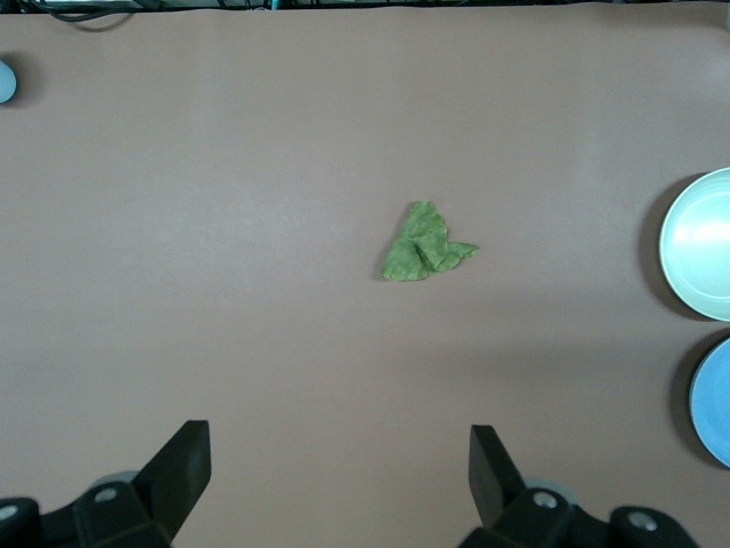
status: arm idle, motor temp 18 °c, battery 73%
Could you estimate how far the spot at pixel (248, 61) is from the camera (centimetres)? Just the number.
59.8

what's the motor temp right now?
18 °c

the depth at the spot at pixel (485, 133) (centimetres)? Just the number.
59.1

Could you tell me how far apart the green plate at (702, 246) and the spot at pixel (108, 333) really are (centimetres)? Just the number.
81.4

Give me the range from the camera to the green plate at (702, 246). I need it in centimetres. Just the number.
58.0

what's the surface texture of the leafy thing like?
wrinkled and veiny

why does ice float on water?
ice is less dense than liquid water, so it floats.

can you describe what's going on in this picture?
a crinkled green leaf, probably lettuce, sits alone near the middle of a plain beige-grey surface. two round dishes, one pale green and one blue, are partly cut off at the right edge, and a bit of something light blue pokes in at the upper left. black gripper parts show along the bottom, with some dark cables along the top.

